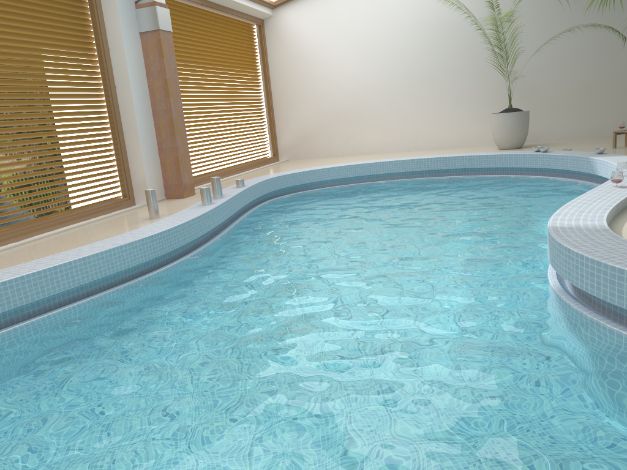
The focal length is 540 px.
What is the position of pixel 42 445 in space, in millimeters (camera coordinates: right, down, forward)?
(-1102, 858, 2208)

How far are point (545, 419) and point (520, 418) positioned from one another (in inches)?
3.4

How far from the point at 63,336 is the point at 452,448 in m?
2.53

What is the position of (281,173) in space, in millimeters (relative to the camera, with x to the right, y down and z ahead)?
(-502, -980, 8649)

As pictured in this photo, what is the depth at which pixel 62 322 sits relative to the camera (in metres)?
3.67

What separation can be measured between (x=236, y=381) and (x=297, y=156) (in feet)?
32.0

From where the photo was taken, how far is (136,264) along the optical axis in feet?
14.8

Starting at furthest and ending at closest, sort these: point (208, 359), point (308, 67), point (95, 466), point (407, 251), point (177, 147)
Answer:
1. point (308, 67)
2. point (177, 147)
3. point (407, 251)
4. point (208, 359)
5. point (95, 466)

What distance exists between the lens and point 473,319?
3035mm

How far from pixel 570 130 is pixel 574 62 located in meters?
1.22

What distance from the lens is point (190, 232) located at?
5.22m

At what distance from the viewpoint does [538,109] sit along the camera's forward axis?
1035 cm

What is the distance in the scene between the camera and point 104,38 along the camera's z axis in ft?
22.1

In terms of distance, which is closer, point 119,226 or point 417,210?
point 119,226

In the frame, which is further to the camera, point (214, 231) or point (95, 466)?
point (214, 231)

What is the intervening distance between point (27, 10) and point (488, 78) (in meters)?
7.97

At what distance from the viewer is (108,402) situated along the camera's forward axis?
8.25ft

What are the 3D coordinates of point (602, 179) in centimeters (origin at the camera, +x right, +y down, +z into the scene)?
(362, -69, 680)

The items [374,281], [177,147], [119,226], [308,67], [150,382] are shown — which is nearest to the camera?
[150,382]

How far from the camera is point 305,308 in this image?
347cm

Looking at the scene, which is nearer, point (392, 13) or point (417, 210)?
point (417, 210)

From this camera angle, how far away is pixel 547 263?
3.89 metres

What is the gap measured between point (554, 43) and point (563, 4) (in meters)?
0.67
